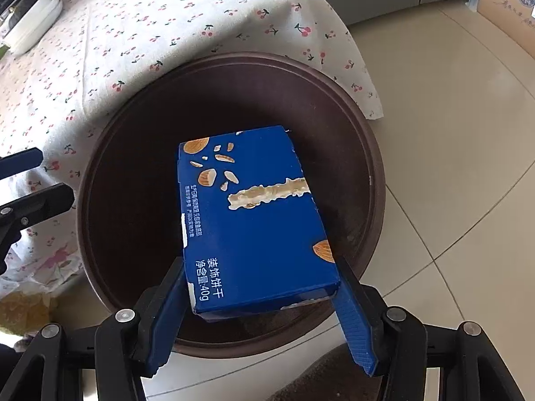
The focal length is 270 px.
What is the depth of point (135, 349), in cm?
6.3
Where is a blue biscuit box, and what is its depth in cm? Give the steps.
Position in the image: (254, 217)
Edge pixels: (183, 234), (317, 210)
Apparent size = √((317 − 183)² + (234 − 210)²) = 136 px
True size ≈ 5.7 cm
Depth = focal length × true size / apparent size = 270 × 5.7 / 136 = 11.3 cm
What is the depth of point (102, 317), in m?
0.466
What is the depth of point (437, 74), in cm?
50.9
